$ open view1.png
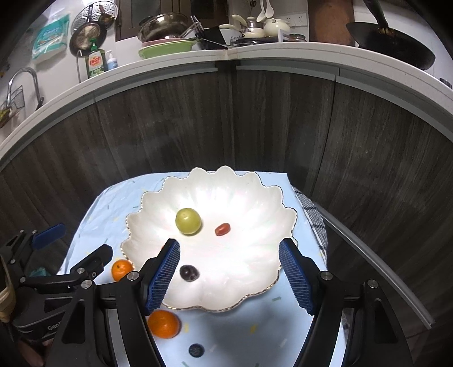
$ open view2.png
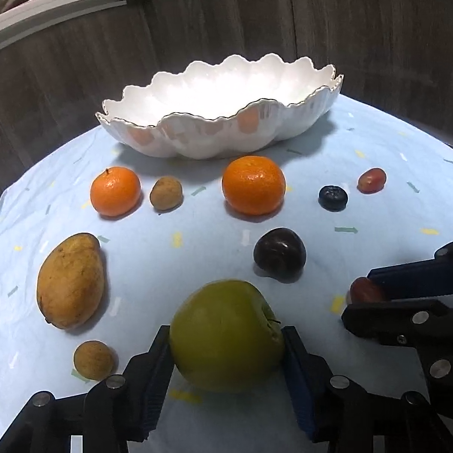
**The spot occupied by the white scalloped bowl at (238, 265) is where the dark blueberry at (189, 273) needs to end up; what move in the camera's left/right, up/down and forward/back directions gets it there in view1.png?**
Right by 73 mm, up by 2 mm, forward by 29 mm

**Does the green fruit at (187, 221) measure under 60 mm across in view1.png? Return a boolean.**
True

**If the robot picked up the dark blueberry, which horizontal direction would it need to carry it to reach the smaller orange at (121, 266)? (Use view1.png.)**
Left

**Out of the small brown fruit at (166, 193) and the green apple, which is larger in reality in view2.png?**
The green apple

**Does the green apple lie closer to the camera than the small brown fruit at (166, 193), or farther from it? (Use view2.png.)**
Closer

